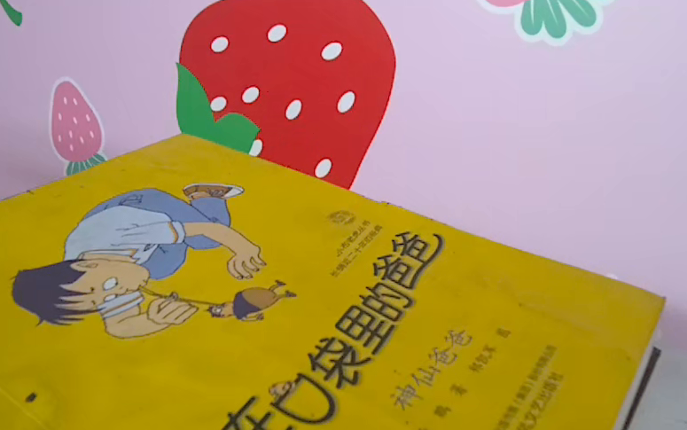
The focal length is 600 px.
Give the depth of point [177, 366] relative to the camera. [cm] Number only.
14.3

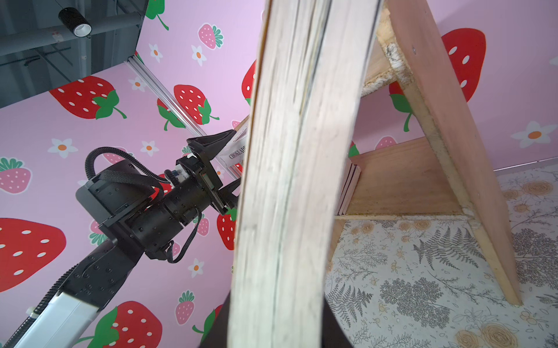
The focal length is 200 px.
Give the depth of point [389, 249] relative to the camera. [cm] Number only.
52.4

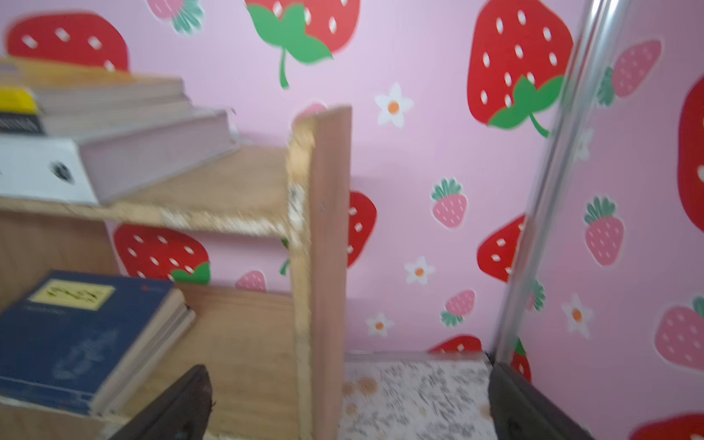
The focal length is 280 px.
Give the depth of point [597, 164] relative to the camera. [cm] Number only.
42.8

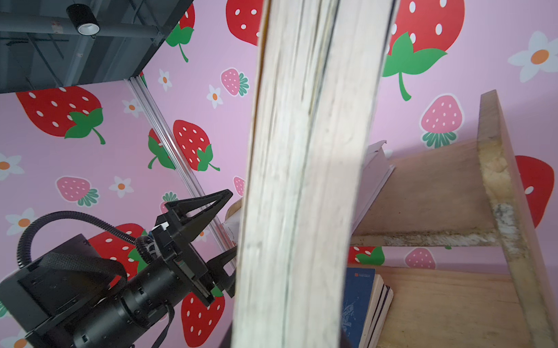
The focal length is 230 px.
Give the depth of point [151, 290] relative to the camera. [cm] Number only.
25.5

